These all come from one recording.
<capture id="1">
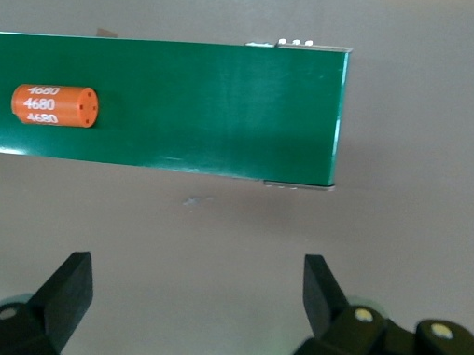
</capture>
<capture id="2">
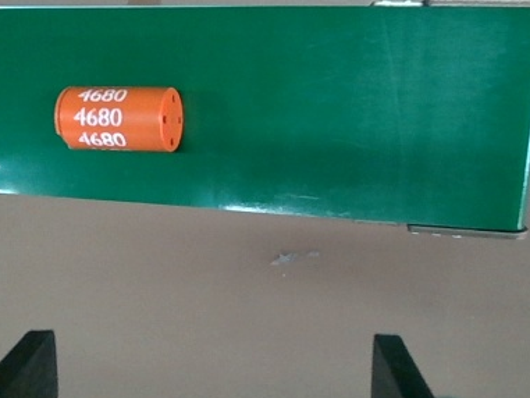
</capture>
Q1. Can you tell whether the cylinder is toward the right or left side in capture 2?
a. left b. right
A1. a. left

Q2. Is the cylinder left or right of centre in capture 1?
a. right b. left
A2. b. left

